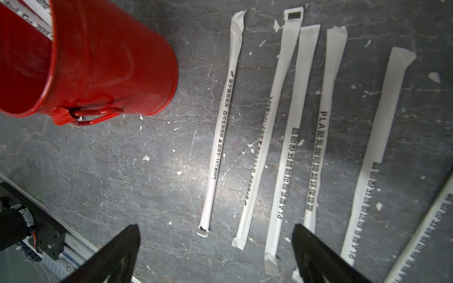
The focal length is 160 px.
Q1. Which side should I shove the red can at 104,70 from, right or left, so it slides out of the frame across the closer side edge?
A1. right

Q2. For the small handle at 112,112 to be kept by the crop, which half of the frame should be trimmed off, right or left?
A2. right

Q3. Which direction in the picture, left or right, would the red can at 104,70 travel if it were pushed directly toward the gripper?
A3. right

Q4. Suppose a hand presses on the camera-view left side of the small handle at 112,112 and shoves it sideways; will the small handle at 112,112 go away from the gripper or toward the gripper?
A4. toward the gripper

